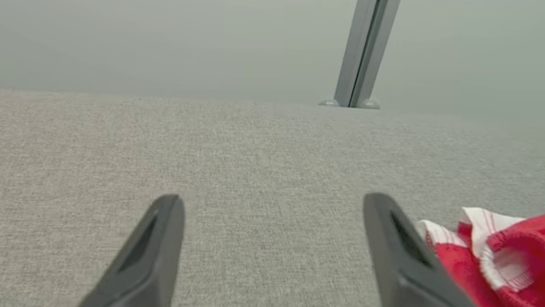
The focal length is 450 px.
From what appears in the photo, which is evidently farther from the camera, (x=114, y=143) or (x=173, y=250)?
(x=114, y=143)

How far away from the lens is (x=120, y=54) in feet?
2.112

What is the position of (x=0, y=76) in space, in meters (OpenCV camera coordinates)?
(-0.374, -0.107, 0.635)

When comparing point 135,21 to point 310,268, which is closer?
point 310,268

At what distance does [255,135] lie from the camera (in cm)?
34.6

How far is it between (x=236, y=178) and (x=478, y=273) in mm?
145

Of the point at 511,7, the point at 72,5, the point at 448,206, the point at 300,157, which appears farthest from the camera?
the point at 511,7

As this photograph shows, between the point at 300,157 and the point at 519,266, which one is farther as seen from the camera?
the point at 300,157

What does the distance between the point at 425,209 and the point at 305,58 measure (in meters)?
0.444

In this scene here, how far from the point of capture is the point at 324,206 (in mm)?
274

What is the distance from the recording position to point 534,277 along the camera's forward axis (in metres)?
0.214

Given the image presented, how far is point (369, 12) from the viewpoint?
2.172 feet

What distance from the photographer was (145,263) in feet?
0.276

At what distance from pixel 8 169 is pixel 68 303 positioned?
0.114 m

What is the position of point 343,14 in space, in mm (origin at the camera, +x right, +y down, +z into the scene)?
(101, -200, 656)

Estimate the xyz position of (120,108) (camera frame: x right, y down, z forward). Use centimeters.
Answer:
(-12.0, -3.6, 36.6)

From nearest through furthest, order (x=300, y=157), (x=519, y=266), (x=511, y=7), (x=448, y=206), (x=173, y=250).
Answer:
(x=173, y=250)
(x=519, y=266)
(x=448, y=206)
(x=300, y=157)
(x=511, y=7)

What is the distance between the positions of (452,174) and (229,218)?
17.1 cm

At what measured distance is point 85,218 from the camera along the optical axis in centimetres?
24.1

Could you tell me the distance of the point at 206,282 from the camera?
21.5 cm

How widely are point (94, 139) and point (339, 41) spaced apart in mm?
456

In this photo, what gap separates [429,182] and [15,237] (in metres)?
0.250

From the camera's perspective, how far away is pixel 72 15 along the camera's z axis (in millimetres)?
602
